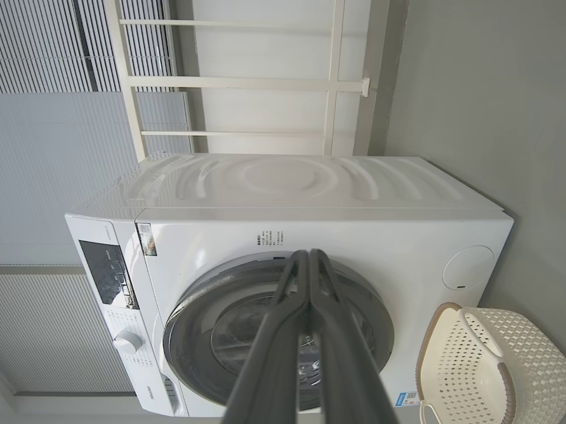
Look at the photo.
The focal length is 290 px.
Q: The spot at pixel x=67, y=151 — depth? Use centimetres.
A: 129.6
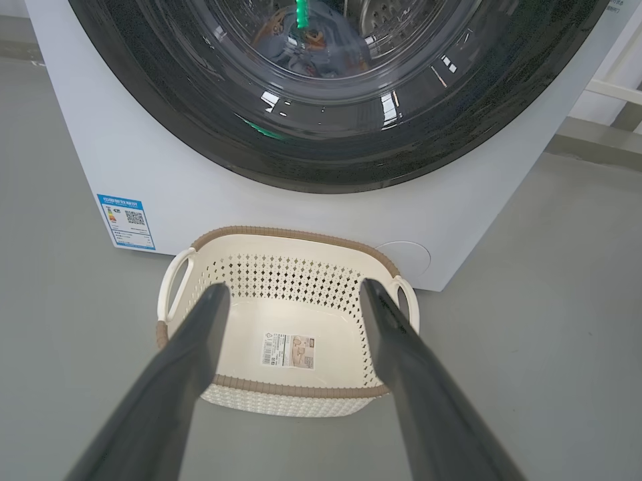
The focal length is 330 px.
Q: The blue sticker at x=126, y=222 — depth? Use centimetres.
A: 49.5
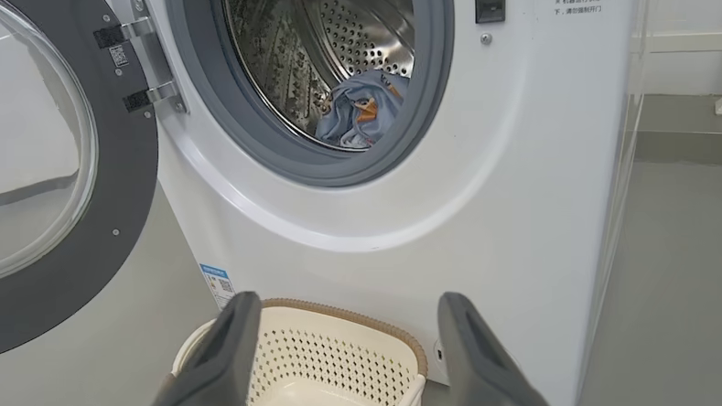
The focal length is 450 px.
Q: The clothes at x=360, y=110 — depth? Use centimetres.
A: 58.9
